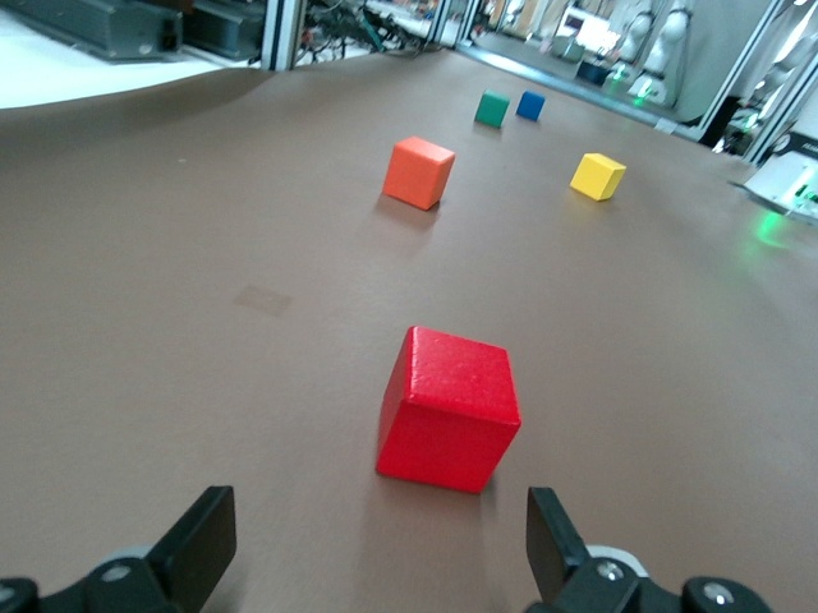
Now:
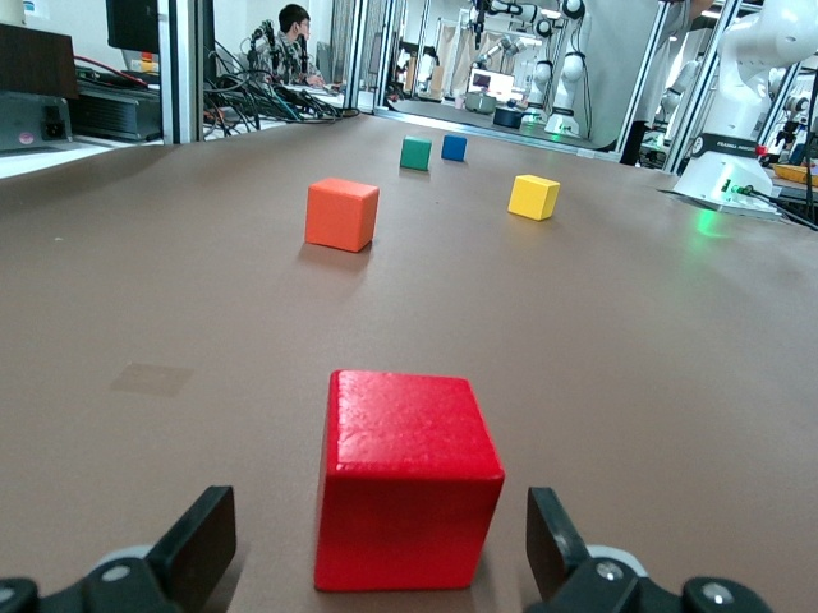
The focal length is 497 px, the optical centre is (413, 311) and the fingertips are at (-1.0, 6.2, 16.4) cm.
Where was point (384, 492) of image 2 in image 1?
[437, 418]
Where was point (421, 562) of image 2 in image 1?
[450, 469]
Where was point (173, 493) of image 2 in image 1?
[284, 389]
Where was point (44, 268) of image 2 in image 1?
[174, 187]
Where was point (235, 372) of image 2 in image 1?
[325, 305]
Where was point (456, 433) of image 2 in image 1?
[493, 388]
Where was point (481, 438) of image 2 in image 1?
[509, 395]
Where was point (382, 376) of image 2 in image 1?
[445, 336]
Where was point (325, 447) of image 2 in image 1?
[398, 378]
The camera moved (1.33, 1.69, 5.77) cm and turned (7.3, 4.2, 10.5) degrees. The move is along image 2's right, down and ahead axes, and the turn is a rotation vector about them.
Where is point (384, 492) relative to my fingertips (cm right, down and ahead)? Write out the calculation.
Same point in image 1: (437, 418)
Lens distortion: small
Without the rotation = (437, 418) rotated by (-7.3, -4.2, -10.5) degrees = (427, 483)
Shift in x = 427 - 384 = 43 px
Pixels from centre = 427 - 413 = 14 px
Depth = (focal length * move right - pixels from centre * move ahead) / shift = (497 * 1.33 - 14 * 5.77) / 43 = (661.01 - 80.78) / 43 = 580.23 / 43 = 13.5 cm
Right of the camera = (x - centre x) * depth / focal length = (384 - 413) * 13.5 / 497 = -0.8 cm
Down from the camera = (y - centre y) * depth / focal length = (492 - 311) * 13.5 / 497 = 4.9 cm
From the fingertips = (right, down, depth) - fingertips = (-0.8, 4.9, 13.5) - (-1.0, 6.2, 16.4) = (0.2, -1.3, -2.9) cm
Between the fingers? maybe
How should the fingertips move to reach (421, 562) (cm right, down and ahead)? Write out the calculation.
Same point in image 1: (450, 469)
Lens distortion: small
Without the rotation = (450, 469) rotated by (-7.3, -4.2, -10.5) degrees = (450, 534)
Shift in x = 450 - 421 = 29 px
Pixels from centre = 450 - 413 = 37 px
Depth = (focal length * move right - pixels from centre * move ahead) / shift = (497 * 1.33 - 37 * 5.77) / 29 = (661.01 - 213.49) / 29 = 447.52 / 29 = 15.4 cm
Right of the camera = (x - centre x) * depth / focal length = (421 - 413) * 15.4 / 497 = 0.2 cm
Down from the camera = (y - centre y) * depth / focal length = (562 - 311) * 15.4 / 497 = 7.8 cm
From the fingertips = (right, down, depth) - fingertips = (0.2, 7.8, 15.4) - (-1.0, 6.2, 16.4) = (1.2, 1.6, -1.0) cm
Between the fingers? maybe
